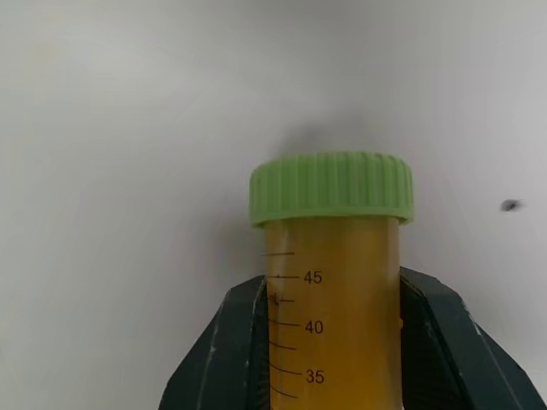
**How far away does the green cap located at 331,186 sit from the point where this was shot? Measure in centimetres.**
7.9 centimetres

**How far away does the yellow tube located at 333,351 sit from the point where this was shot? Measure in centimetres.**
8.0 centimetres

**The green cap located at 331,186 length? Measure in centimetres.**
3.4 centimetres

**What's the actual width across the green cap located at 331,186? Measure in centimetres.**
1.2 centimetres

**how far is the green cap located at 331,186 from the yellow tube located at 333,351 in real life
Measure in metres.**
0.031 metres

